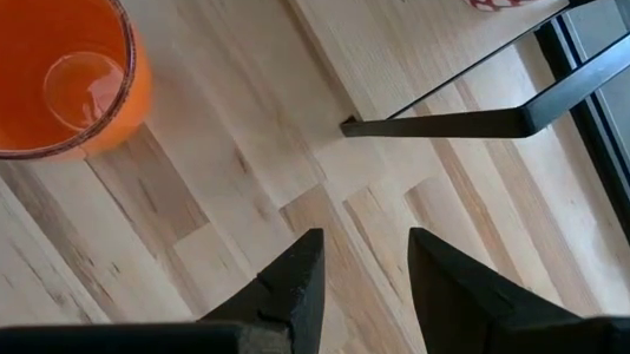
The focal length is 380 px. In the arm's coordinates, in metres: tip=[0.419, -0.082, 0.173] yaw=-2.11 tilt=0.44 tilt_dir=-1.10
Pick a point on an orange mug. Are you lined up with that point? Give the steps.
Orange mug: at (51, 83)
Where the gripper would land: (291, 207)
Offset right in the image ≈ -0.151 m
Offset up in the image ≈ 0.080 m
Image right, in the arm's axes = (cos(yaw), sin(yaw)) = (cos(-2.11), sin(-2.11)) = (-0.513, -0.858)
Image up, in the arm's axes = (-sin(yaw), cos(yaw)) = (0.858, -0.513)
Move = offset right × image right + offset up × image up = -0.151 × (-0.513, -0.858) + 0.080 × (0.858, -0.513) = (0.146, 0.089) m
New position = tip + move = (0.419, -0.082) + (0.146, 0.089) = (0.565, 0.007) m
Length of the move = √(0.146² + 0.089²) = 0.171 m
Lined up (within 0.02 m)? 0.171 ≥ 0.02, so no
